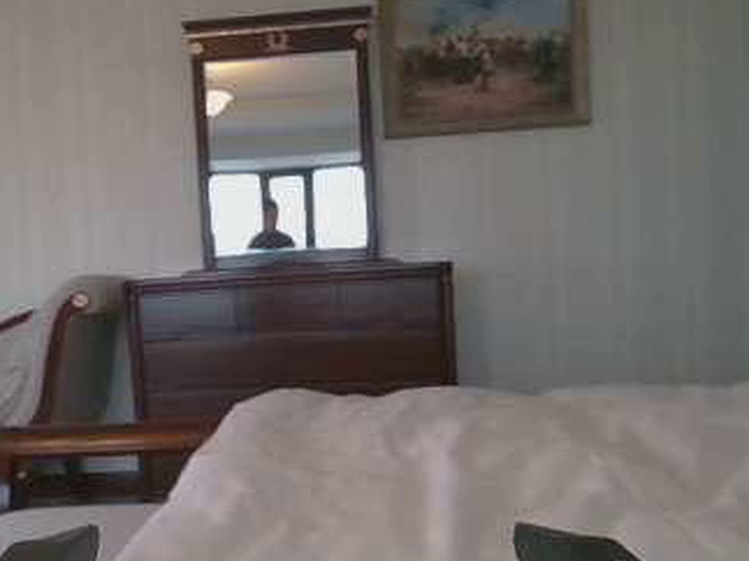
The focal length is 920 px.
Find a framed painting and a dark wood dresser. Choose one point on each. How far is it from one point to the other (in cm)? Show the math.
Framed painting: at (483, 54), depth: about 359.5 cm
Dark wood dresser: at (233, 334), depth: about 327.0 cm
Gap across the image: about 147.6 cm
Depth gap = 359.5 - 327.0 = 32.5 cm
Distance = sqrt(gap across the image^2 + depth gap^2) = sqrt(147.6^2 + 32.5^2) = 151.1 cm
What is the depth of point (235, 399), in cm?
328.3
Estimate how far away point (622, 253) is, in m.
3.60
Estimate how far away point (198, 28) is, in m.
3.62
